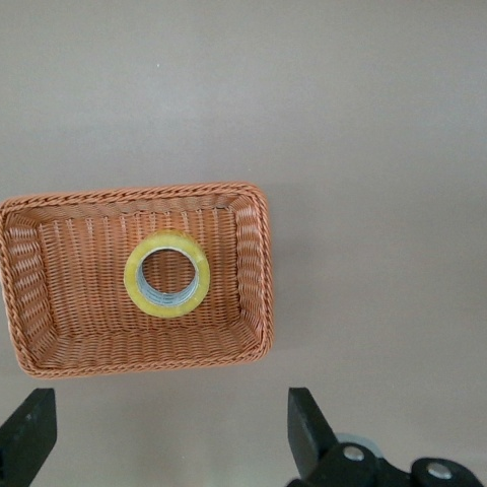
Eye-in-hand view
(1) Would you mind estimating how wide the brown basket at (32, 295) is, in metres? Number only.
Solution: 0.236
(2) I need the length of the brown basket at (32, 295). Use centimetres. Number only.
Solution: 34.4
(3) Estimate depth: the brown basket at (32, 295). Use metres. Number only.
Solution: 0.533
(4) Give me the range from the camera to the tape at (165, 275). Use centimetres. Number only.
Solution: 56.6
